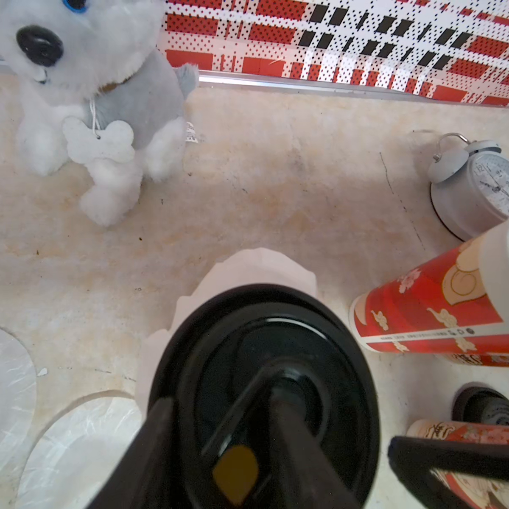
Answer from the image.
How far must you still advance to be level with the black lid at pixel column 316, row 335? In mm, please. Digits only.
17
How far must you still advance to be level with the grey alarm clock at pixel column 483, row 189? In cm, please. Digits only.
29.6
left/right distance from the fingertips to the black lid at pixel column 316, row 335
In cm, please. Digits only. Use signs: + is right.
3.4
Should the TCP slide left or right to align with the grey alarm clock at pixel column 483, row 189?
right
